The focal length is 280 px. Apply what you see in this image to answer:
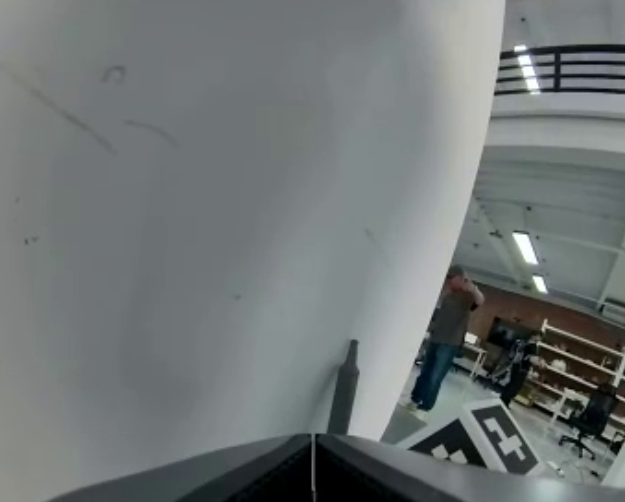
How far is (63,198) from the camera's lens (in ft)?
0.397

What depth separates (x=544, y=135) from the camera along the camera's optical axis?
179.8cm

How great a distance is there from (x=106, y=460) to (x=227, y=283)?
0.522ft

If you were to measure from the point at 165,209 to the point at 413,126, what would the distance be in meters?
0.253

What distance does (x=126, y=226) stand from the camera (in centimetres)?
14.3

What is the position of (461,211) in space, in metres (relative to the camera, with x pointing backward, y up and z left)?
(-0.369, 0.061, -0.208)

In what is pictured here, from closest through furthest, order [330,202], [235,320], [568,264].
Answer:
[235,320]
[330,202]
[568,264]

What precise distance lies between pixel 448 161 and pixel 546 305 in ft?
22.488

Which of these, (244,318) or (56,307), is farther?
(244,318)

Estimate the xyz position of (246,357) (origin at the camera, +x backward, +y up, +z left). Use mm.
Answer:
(-198, -80, 51)

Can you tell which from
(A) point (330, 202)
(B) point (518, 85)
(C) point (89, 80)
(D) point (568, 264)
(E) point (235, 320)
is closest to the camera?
(C) point (89, 80)

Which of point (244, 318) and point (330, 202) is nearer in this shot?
point (244, 318)

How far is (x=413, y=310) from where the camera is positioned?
0.331 metres

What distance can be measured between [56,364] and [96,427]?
52 mm

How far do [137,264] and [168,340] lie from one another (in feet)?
0.173

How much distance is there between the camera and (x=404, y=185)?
0.928 feet

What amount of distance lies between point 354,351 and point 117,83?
0.901 ft

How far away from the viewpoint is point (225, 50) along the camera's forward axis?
0.163 m

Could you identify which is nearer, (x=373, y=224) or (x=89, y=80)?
(x=89, y=80)

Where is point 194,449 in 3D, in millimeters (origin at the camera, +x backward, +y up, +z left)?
(-176, -154, 96)

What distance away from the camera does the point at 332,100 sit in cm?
21.6

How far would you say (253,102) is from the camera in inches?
7.06

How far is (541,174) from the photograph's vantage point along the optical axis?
2460 mm
